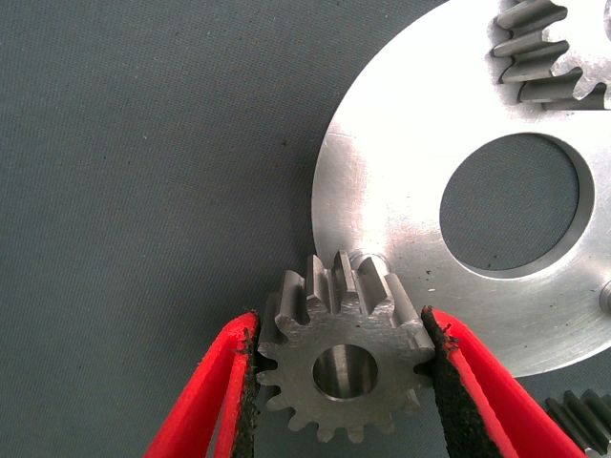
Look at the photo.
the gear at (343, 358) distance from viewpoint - 9.2cm
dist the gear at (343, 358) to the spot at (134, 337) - 10.4cm
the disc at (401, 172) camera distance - 12.2cm
